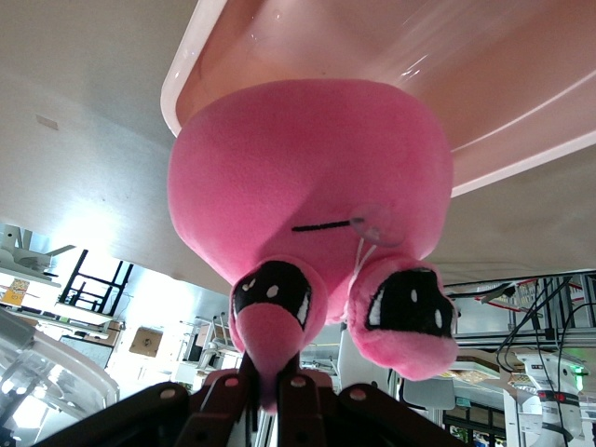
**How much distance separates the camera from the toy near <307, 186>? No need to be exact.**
18 centimeters

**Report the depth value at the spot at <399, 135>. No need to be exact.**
18 centimeters

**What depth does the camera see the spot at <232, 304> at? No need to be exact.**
16 centimeters

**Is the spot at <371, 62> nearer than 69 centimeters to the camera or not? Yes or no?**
yes

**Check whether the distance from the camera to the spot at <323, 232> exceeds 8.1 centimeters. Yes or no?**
yes

